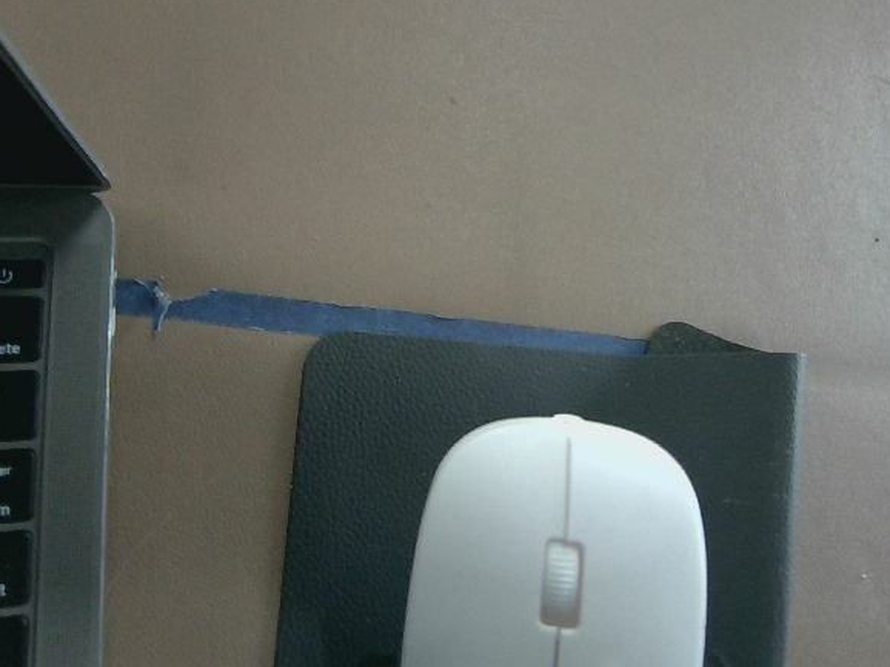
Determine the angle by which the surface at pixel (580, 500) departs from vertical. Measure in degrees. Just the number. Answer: 75
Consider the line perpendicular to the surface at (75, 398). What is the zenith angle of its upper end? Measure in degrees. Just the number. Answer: 0
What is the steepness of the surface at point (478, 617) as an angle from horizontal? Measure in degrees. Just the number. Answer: 30
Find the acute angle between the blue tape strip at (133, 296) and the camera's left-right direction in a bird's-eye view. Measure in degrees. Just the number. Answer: 4
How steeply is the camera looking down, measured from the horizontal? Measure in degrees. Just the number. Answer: 74
